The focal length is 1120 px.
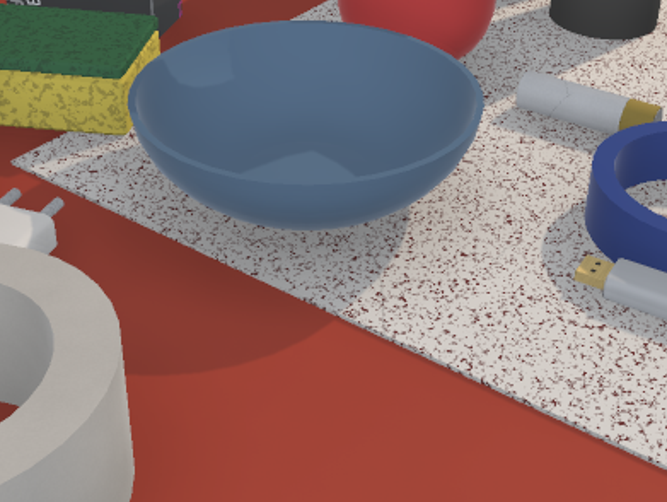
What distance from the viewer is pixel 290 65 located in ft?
1.65

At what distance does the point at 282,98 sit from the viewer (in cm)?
50.0

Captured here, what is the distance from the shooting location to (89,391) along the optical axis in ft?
0.97

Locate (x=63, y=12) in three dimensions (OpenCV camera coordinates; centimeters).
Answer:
(-12.6, -11.1, 52.3)

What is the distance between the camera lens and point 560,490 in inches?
13.13

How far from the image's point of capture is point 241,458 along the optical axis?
344mm

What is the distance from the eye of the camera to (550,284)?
1.353 feet

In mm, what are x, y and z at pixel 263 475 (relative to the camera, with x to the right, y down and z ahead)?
(-20, 66, 338)

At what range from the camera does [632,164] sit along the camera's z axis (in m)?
0.46

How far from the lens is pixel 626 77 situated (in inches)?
21.78

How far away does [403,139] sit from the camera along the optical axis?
0.48m
